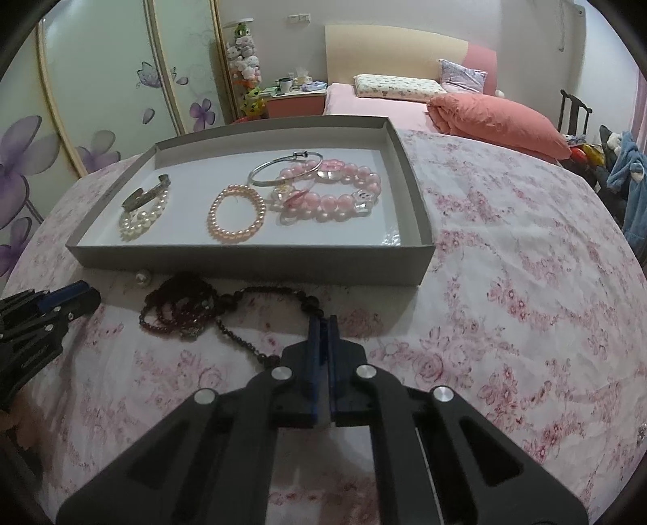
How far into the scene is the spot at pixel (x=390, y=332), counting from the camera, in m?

0.126

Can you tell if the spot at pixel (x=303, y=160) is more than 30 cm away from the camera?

no

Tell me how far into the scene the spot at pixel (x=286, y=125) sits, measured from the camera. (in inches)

10.3

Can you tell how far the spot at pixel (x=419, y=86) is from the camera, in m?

1.317

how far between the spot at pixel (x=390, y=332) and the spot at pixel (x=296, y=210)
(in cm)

11.6

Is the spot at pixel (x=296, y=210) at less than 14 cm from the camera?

no

